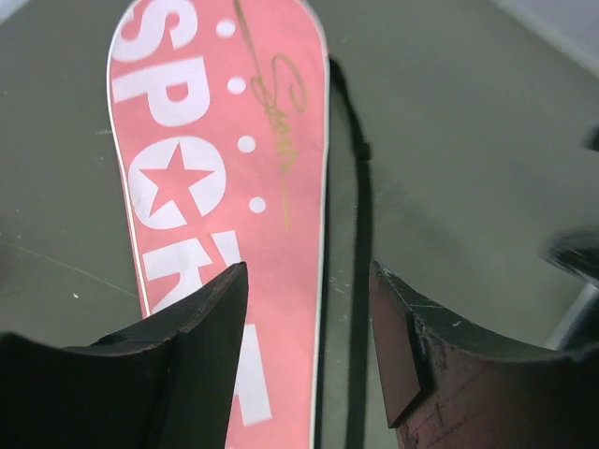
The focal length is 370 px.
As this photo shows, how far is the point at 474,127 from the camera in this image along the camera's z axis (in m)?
0.42

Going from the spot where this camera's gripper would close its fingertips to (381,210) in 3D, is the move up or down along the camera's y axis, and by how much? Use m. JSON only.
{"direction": "up", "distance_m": 0.035}

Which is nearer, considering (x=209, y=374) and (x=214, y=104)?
(x=209, y=374)

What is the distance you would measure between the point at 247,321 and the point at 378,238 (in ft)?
0.53

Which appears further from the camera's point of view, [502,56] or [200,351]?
[502,56]

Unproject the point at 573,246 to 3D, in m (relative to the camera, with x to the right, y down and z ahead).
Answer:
(0.105, 0.008, 0.142)

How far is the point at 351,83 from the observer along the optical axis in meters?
0.43

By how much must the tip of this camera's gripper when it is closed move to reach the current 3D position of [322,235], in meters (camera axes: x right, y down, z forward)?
(0.017, -0.009, 0.217)

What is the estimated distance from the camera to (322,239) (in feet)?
1.20

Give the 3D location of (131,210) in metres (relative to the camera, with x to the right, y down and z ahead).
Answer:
(-0.171, -0.015, 0.359)

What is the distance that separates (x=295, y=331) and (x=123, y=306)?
0.590 ft

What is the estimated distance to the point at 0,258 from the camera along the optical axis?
377mm

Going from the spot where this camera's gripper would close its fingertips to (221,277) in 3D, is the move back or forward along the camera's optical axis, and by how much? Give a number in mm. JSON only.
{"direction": "back", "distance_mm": 21}

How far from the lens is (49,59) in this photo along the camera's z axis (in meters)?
0.42

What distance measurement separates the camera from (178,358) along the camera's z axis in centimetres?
7.2

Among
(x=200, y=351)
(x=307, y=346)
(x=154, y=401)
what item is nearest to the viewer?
(x=154, y=401)

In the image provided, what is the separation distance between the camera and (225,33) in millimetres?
394

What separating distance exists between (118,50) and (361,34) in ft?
0.92

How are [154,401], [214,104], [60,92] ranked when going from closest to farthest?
[154,401]
[214,104]
[60,92]

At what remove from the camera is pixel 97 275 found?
377 millimetres

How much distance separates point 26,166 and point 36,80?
0.341ft

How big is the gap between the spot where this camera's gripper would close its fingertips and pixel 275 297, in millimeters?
206

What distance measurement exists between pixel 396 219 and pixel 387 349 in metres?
0.30

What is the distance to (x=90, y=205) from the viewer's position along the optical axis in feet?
1.28

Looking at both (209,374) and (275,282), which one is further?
(275,282)

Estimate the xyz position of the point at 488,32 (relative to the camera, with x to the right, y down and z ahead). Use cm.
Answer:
(22.8, -23.9, 44.8)
